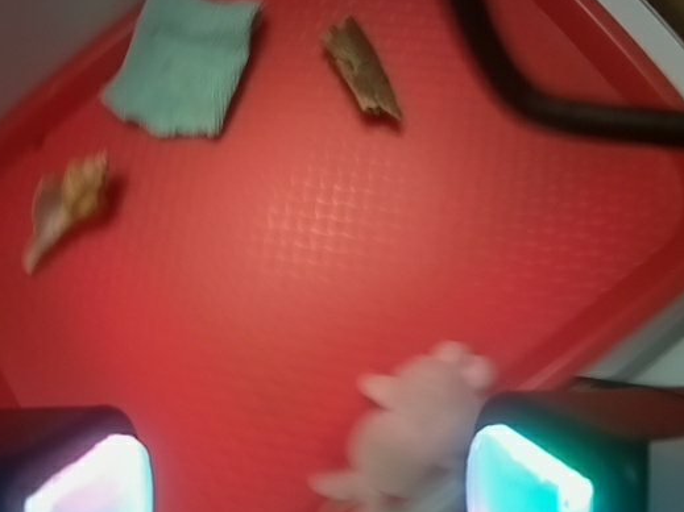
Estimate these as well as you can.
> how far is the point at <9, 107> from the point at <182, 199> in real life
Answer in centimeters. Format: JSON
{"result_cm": 13.5}
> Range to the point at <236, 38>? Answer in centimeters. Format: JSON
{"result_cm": 23.9}
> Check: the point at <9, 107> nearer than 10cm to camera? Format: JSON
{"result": false}
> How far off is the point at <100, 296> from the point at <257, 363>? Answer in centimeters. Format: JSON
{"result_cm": 10.4}
